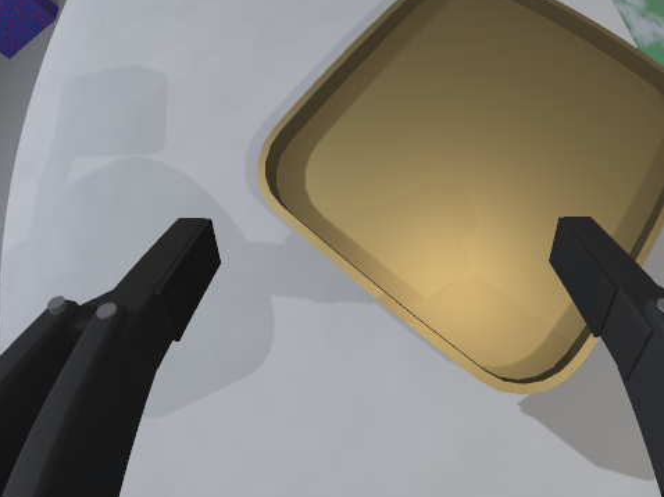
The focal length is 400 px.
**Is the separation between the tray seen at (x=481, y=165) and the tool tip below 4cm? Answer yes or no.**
No.

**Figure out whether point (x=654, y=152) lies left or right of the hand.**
Hmm, right.

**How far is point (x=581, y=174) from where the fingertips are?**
9.8cm, roughly.

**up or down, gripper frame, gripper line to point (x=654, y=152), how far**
That's 1.3cm up, gripper frame.

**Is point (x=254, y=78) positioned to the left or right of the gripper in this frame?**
Left!

